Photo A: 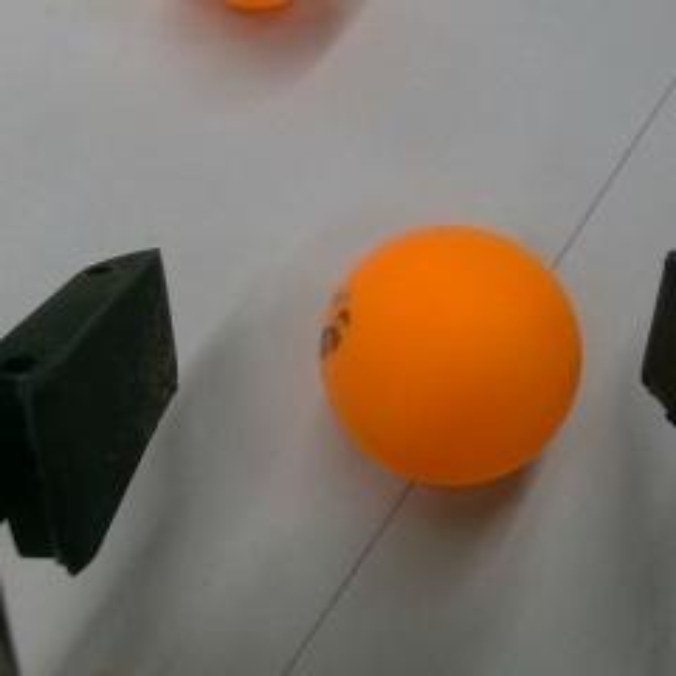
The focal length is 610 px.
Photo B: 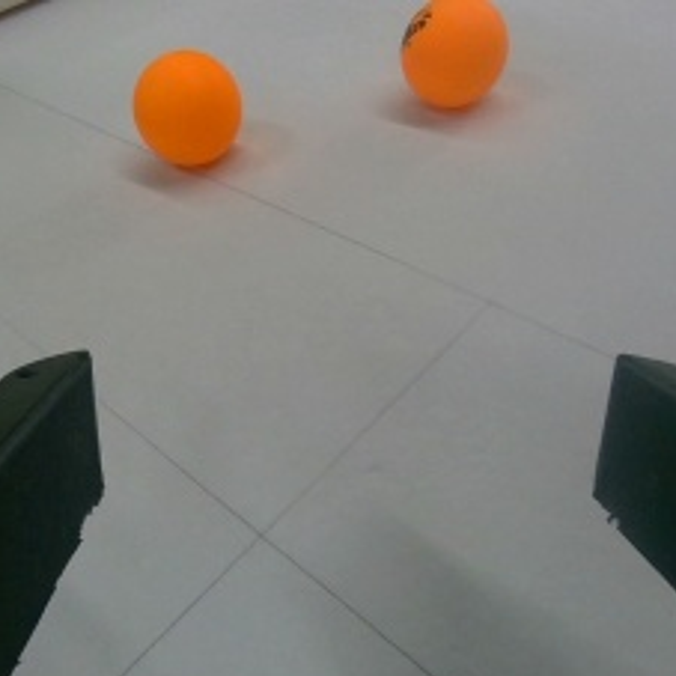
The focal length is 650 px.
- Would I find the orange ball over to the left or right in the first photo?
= right
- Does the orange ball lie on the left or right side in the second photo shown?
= left
